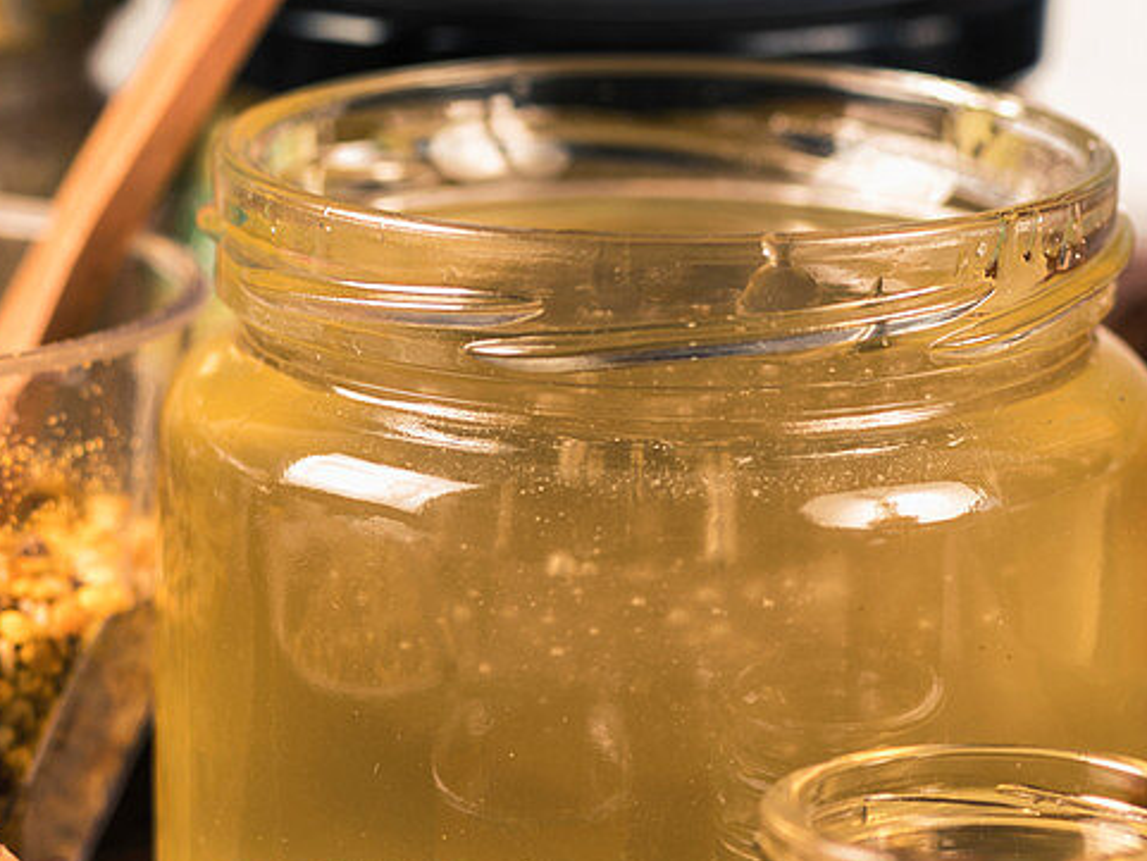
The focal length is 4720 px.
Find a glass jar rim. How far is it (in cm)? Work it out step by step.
Location: (685, 270)
Edges: (213, 208), (1119, 215)
Apparent size = sqrt((1119 - 213)**2 + (215 - 208)**2) = 906 px
Real size ~ 7.9 cm
Depth = focal length * real size / apparent size = 4720 * 7.9 / 906 = 41.2 cm
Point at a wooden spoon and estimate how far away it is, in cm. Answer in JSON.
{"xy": [172, 103], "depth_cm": 47.1}
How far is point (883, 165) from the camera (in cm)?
45.7
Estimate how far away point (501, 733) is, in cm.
39.0
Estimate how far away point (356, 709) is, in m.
0.40
